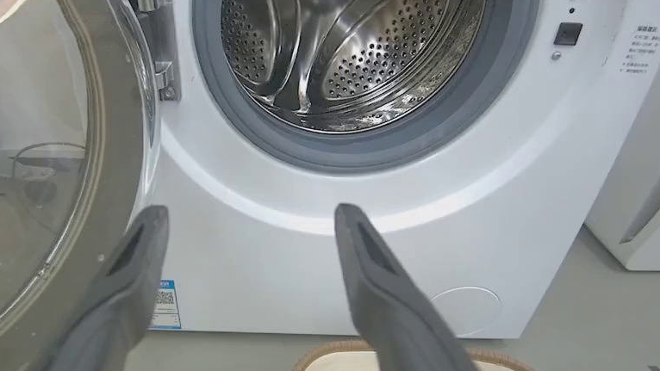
Q1. camera-to-spot at (476, 143) minus camera-to-spot at (211, 19) (cm)? Roughly is fine.
A1. 11 centimeters

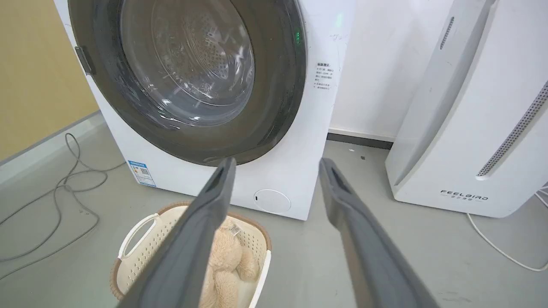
Q2. camera-to-spot at (69, 57) minus camera-to-spot at (48, 202) (cm)? Roughly is fine.
A2. 20 centimeters

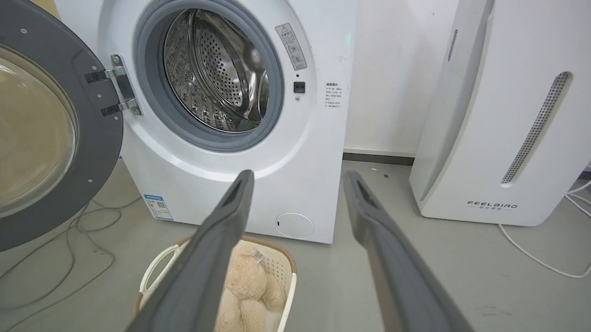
Q3. camera-to-spot at (114, 196) minus camera-to-spot at (514, 272) (cm)? Roughly is fine.
A3. 34 centimeters

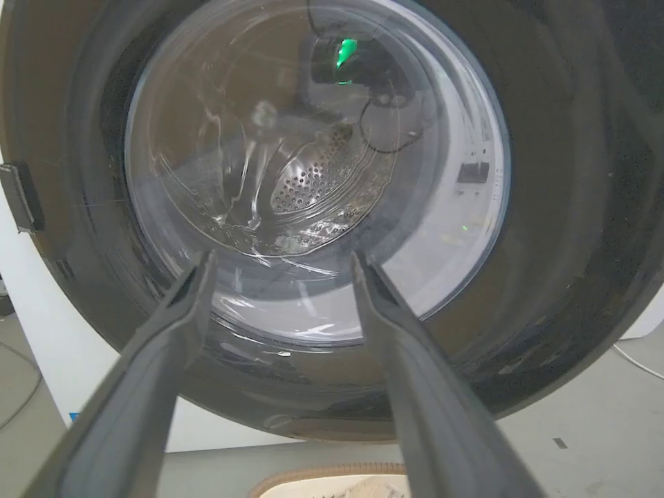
Q4. camera-to-spot at (562, 472) minus camera-to-spot at (158, 66) (cm)? Roughly is fine.
A4. 33 centimeters

